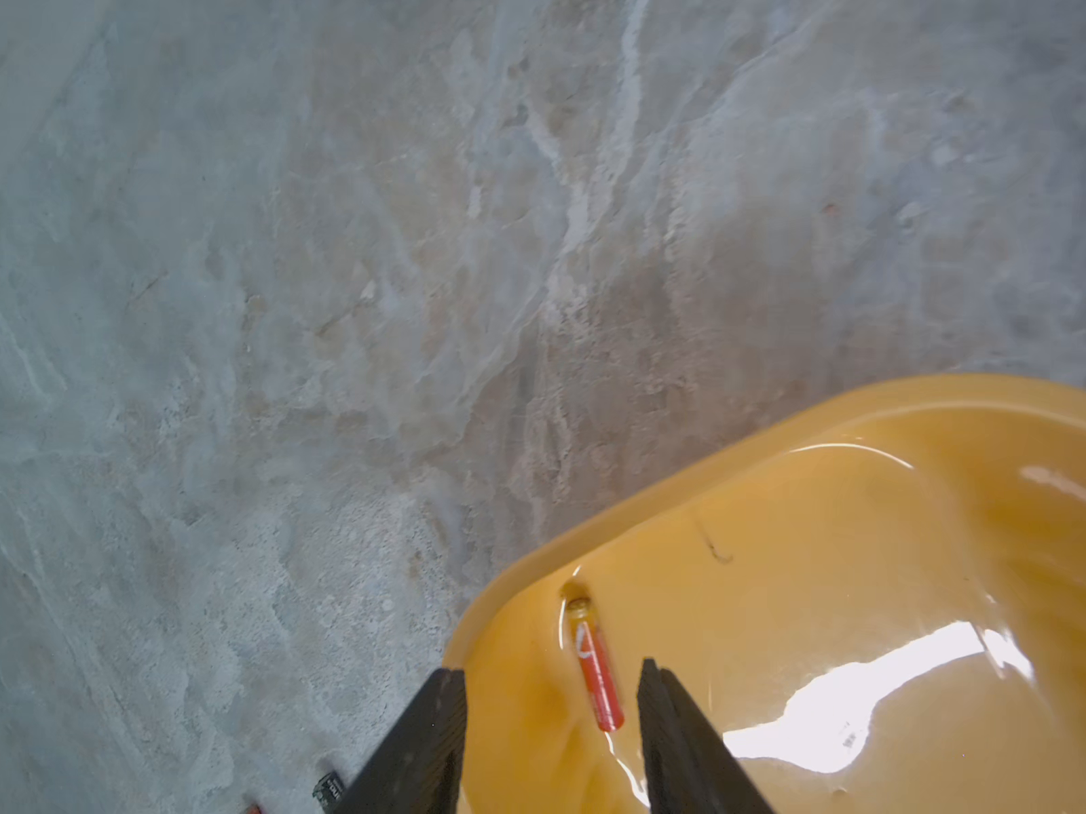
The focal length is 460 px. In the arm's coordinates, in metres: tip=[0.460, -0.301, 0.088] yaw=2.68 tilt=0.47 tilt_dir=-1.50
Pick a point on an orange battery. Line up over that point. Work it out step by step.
Orange battery: pixel (583, 620)
Spot straight below the gripper: (603, 564)
Offset right in the image ≈ -0.006 m
Offset up in the image ≈ -0.019 m
Image right, in the arm's axes = (cos(yaw), sin(yaw)) = (cos(2.68), sin(2.68)) = (-0.895, 0.445)
Image up, in the arm's axes = (-sin(yaw), cos(yaw)) = (-0.445, -0.895)
Move = offset right × image right + offset up × image up = -0.006 × (-0.895, 0.445) + (-0.019) × (-0.445, -0.895) = (0.014, 0.014) m
Goal = tip + move = (0.460, -0.301) + (0.014, 0.014) = (0.474, -0.287) m
Distance to move = √(0.014² + 0.014²) = 0.01980 m
Lined up already (within 0.02 m)? 0.01980 < 0.02, so yes
